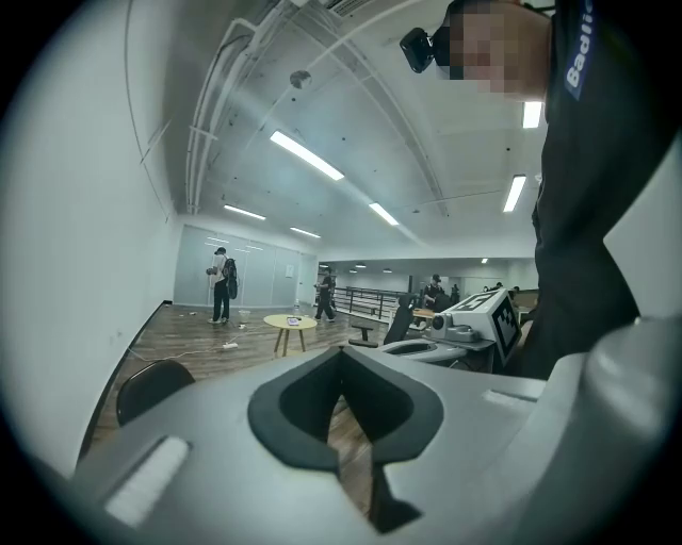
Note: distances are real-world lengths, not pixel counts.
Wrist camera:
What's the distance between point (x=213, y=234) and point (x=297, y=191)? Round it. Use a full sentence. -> distance from point (x=213, y=234) to point (x=297, y=191) is roughly 2.9 metres
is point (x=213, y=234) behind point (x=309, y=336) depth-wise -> Yep.
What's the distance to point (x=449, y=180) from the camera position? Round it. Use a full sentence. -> In this image, the depth of point (x=449, y=180) is roughly 2.6 metres.
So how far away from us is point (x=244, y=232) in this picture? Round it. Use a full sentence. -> Seen from the camera, point (x=244, y=232) lies at a depth of 4.8 metres.
